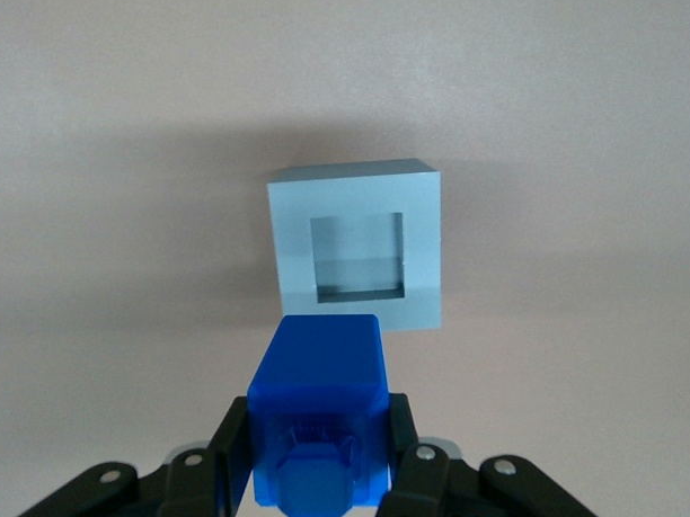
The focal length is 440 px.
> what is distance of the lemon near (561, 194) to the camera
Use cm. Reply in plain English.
I can't see the lemon here.
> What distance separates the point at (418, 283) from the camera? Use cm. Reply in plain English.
Roughly 24.1 centimetres from the viewpoint.
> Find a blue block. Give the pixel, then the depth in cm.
(317, 419), 13.6 centimetres
